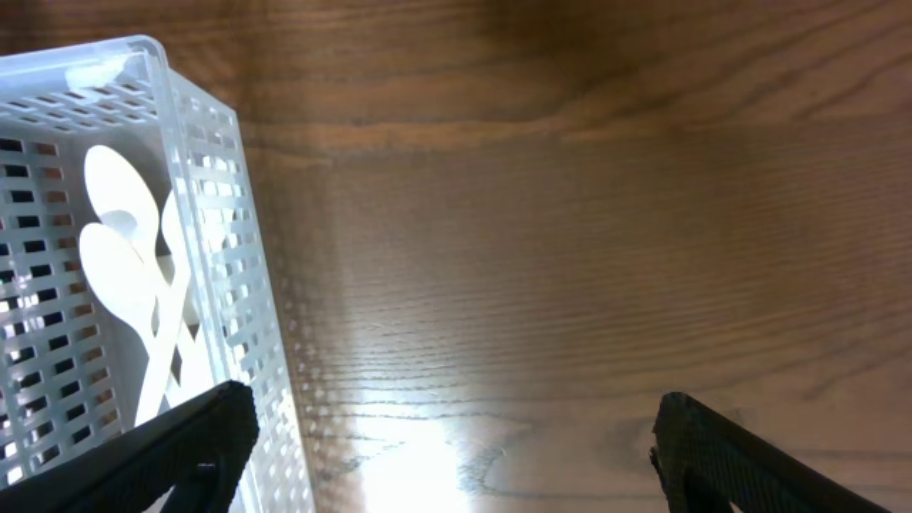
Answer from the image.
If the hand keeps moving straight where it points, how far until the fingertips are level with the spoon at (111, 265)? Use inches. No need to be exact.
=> 7
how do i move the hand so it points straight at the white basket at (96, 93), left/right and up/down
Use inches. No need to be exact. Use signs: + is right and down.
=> (-7, -2)
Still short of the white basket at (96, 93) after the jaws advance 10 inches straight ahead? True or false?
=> False.
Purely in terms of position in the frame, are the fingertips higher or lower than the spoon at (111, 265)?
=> Lower.
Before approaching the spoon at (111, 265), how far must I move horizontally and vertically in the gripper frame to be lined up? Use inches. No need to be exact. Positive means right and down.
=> (-8, 2)
